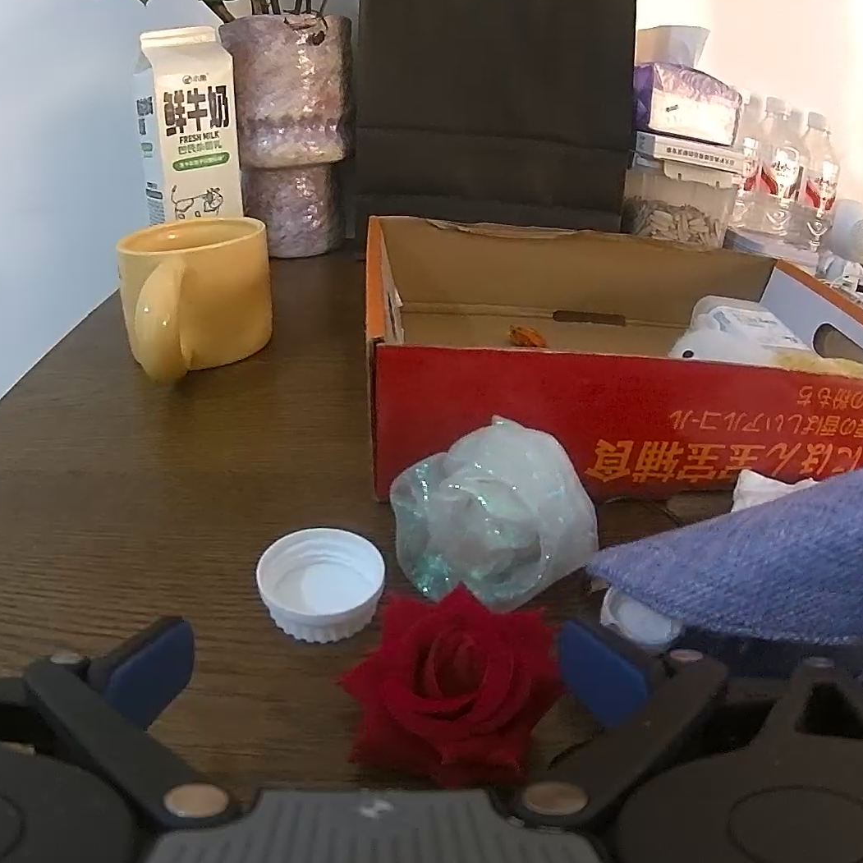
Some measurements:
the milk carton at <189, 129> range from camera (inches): 17.4
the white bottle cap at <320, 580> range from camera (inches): 7.8
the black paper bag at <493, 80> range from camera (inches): 18.2
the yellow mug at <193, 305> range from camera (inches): 13.0
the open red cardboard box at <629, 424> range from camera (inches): 8.9
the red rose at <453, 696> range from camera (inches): 5.7
